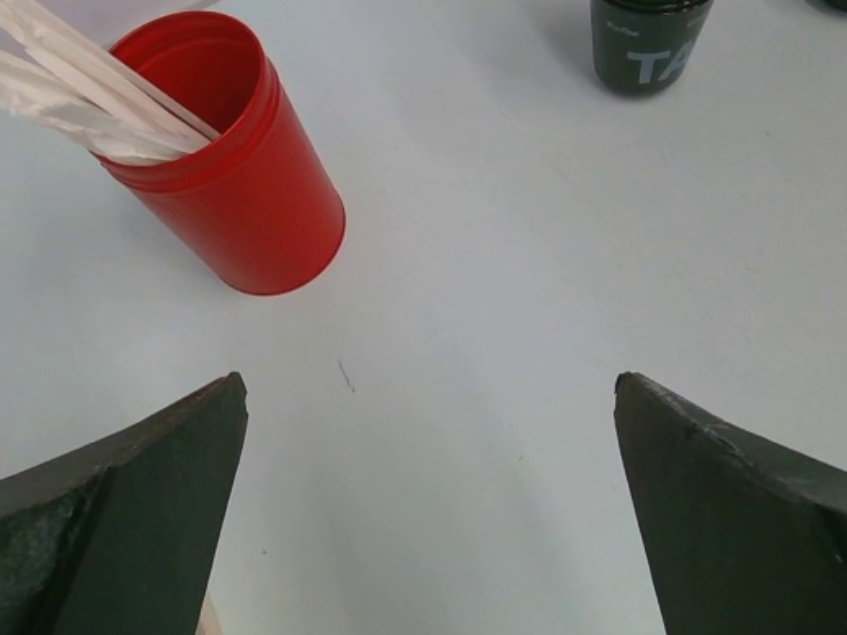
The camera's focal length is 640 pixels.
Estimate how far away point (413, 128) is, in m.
0.488
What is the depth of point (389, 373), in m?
0.415
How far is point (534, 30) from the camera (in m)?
0.506
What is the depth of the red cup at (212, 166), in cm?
38.1
